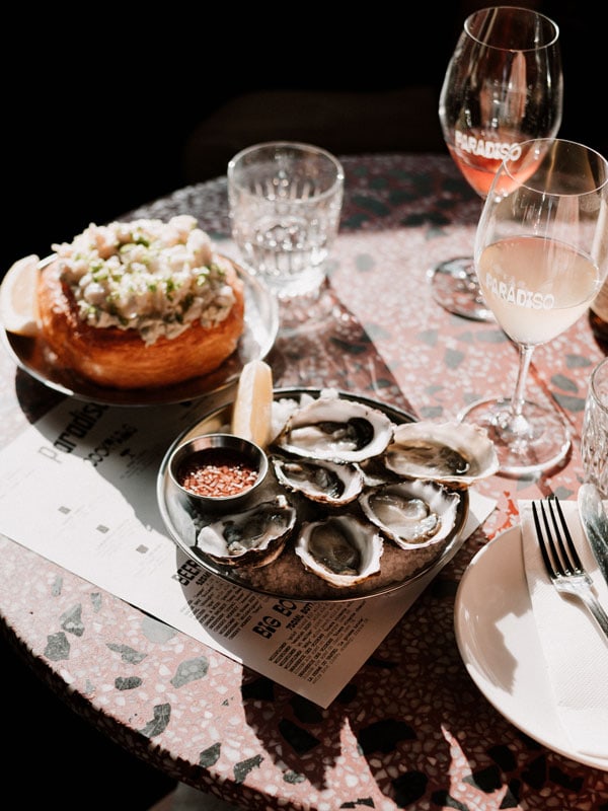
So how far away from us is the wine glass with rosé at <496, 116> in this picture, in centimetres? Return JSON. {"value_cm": 100.7}
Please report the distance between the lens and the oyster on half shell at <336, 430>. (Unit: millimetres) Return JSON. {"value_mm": 895}
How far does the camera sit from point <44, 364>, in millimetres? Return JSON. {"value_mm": 994}
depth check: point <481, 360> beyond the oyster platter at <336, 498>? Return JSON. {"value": true}
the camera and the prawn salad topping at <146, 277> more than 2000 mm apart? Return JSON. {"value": false}
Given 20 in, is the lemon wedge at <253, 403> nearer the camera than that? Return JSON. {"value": false}
